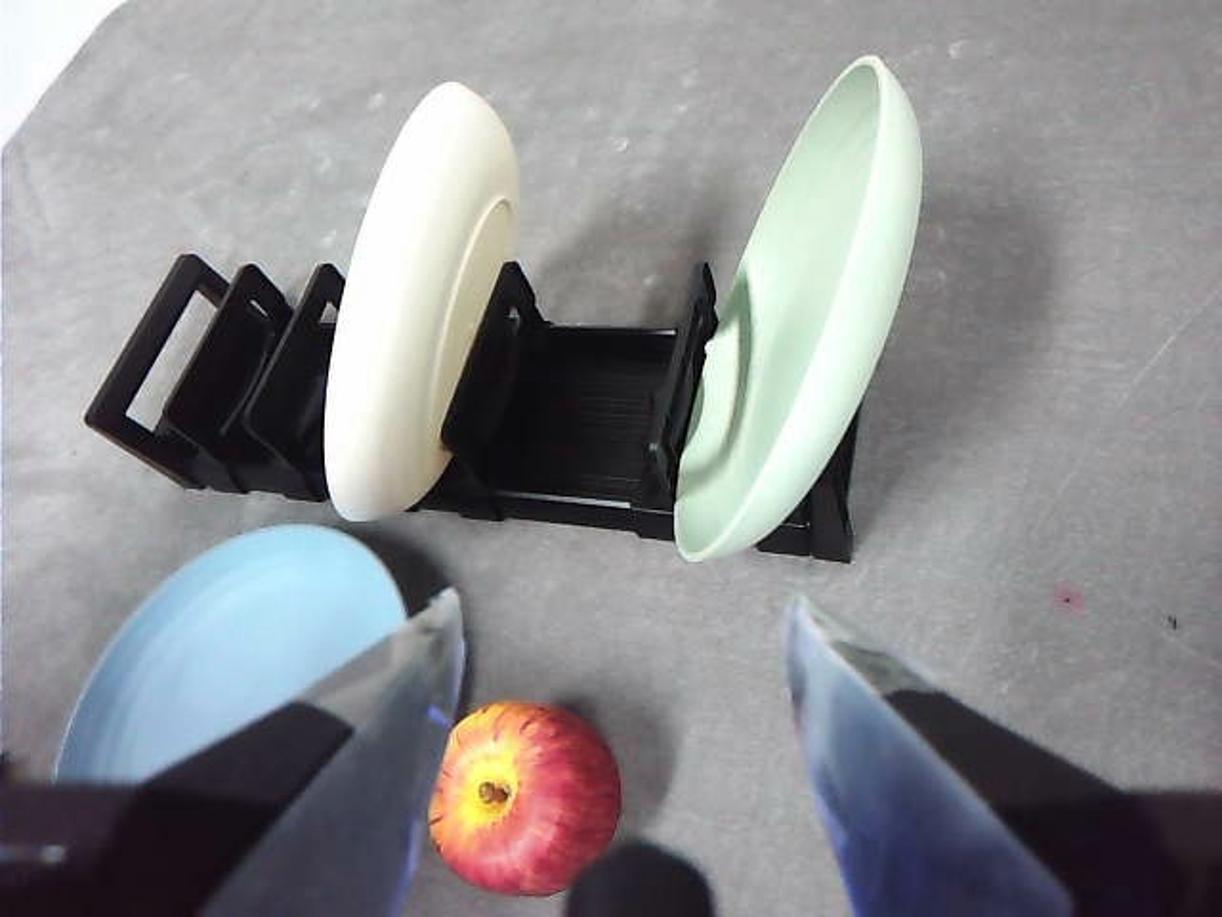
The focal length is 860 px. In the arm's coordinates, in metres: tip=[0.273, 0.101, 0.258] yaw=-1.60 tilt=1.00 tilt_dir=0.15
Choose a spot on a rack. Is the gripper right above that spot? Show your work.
Rack: pixel (573, 411)
Going straight down, the gripper lands at: (788, 877)
Gap right in the picture ≈ -0.091 m
Gap up in the picture ≈ 0.228 m
Picture right, in the arm's axes = (cos(yaw), sin(yaw)) = (cos(-1.60), sin(-1.60)) = (-0.029, -1.000)
Picture up, in the arm's axes = (-sin(yaw), cos(yaw)) = (1.000, -0.029)
Move = gap right * picture right + gap up * picture up = -0.091 * (-0.029, -1.000) + 0.228 * (1.000, -0.029) = (0.231, 0.084) m
New position = tip + move = (0.273, 0.101) + (0.231, 0.084) = (0.504, 0.185) m
Length of the move = sqrt(0.231^2 + 0.084^2) = 0.246 m
Lined up (within 0.02 m)? 0.246 >= 0.02, so no
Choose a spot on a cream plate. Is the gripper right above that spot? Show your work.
Cream plate: pixel (421, 297)
Going straight down, the gripper lands at: (788, 877)
Gap right in the picture ≈ -0.098 m
Gap up in the picture ≈ 0.168 m
Picture right, in the arm's axes = (cos(yaw), sin(yaw)) = (cos(-1.60), sin(-1.60)) = (-0.029, -1.000)
Picture up, in the arm's axes = (-sin(yaw), cos(yaw)) = (1.000, -0.029)
Move = gap right * picture right + gap up * picture up = -0.098 * (-0.029, -1.000) + 0.168 * (1.000, -0.029) = (0.171, 0.093) m
New position = tip + move = (0.273, 0.101) + (0.171, 0.093) = (0.444, 0.194) m
Length of the move = sqrt(0.171^2 + 0.093^2) = 0.195 m
Lined up (within 0.02 m)? 0.195 >= 0.02, so no
